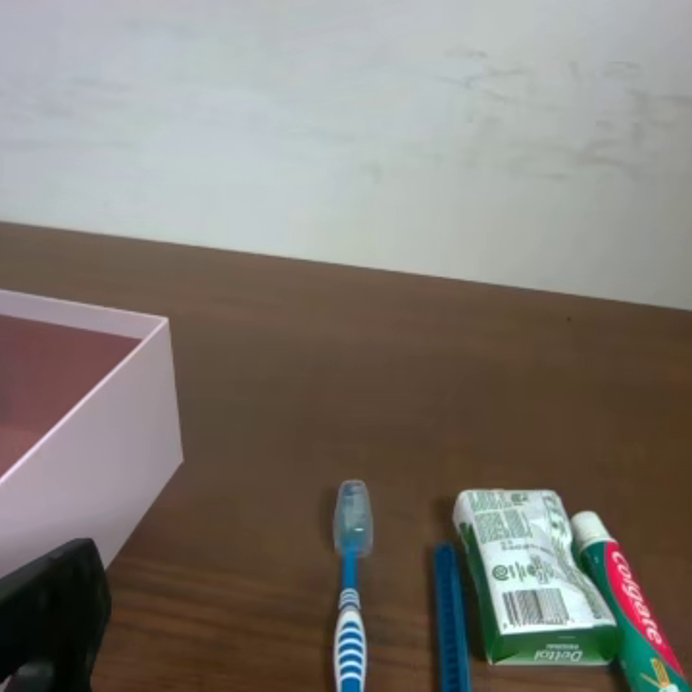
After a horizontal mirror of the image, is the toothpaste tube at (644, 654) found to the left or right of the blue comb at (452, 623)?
left
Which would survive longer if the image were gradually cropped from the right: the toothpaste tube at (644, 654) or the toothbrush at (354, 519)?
the toothbrush
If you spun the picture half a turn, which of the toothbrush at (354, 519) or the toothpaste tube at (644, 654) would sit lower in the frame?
the toothbrush
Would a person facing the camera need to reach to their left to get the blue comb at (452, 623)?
yes
